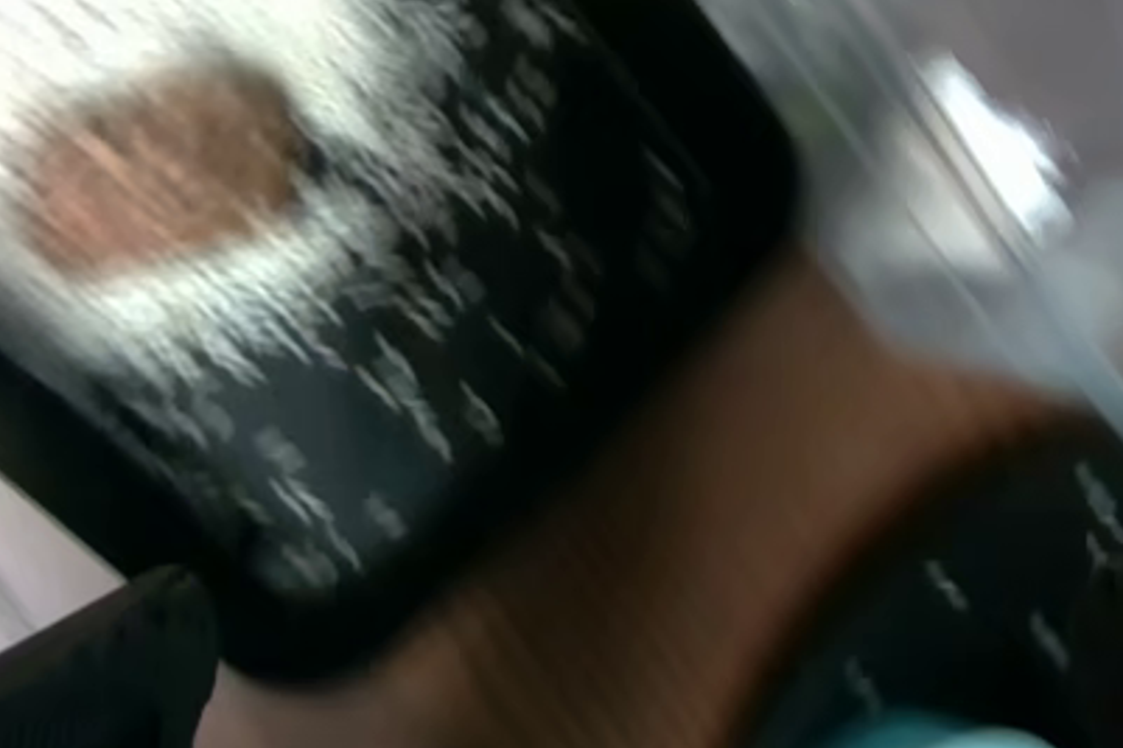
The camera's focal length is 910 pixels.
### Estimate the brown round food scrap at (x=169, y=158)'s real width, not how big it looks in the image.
4.3 cm

